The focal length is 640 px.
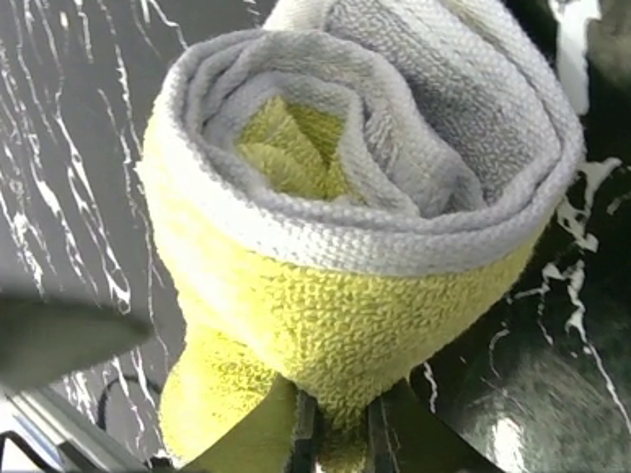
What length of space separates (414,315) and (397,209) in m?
0.018

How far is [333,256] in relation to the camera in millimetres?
90

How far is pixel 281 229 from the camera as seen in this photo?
0.091m

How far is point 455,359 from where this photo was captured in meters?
0.159

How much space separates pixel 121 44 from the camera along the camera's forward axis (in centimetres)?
24.0

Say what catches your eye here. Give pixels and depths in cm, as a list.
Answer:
- grey towel (362,126): 11.5 cm

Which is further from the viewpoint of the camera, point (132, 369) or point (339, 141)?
point (132, 369)

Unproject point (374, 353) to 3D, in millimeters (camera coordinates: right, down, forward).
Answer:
(9, 18, 100)

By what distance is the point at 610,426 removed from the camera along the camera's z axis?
0.129 meters

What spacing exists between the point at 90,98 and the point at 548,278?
0.216 meters

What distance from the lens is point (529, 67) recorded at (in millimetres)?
113

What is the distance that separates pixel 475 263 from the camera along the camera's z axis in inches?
3.69

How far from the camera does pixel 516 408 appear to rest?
148 mm

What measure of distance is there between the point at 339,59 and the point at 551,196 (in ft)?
0.156

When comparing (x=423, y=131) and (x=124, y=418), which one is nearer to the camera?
(x=423, y=131)

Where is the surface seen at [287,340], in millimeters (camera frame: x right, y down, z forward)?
(-4, 16, 100)

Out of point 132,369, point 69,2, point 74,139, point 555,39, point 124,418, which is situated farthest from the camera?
point 124,418
